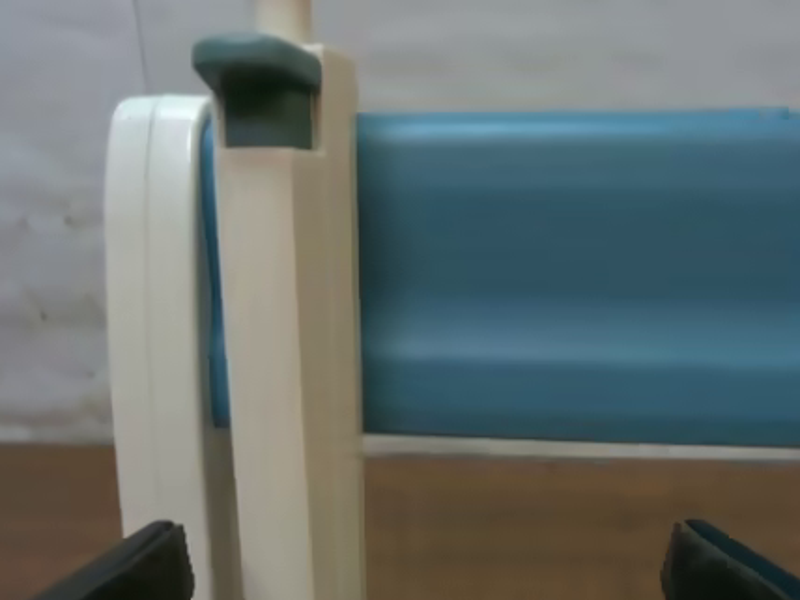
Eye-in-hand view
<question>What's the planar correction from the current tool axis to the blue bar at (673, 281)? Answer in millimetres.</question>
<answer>52 right, then 23 up</answer>
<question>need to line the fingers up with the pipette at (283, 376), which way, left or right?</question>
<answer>left</answer>
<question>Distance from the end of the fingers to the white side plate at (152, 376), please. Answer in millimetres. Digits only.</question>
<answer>80</answer>
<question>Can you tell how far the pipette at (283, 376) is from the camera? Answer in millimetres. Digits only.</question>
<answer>123</answer>
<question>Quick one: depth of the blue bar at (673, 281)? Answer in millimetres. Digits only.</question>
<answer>131</answer>
